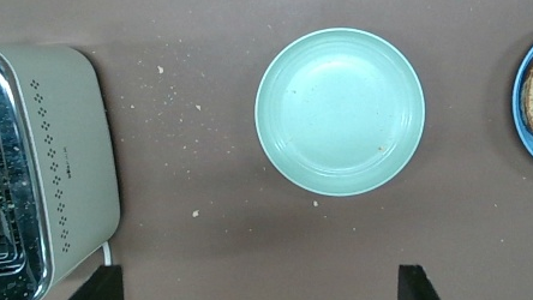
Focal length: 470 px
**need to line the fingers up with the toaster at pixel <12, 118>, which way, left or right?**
Relative to the end effector, the toaster at pixel <12, 118> falls on the left.

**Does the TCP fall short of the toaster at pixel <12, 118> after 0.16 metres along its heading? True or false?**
true

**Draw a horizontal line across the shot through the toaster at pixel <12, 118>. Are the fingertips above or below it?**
In the shot, the fingertips are below the toaster at pixel <12, 118>.

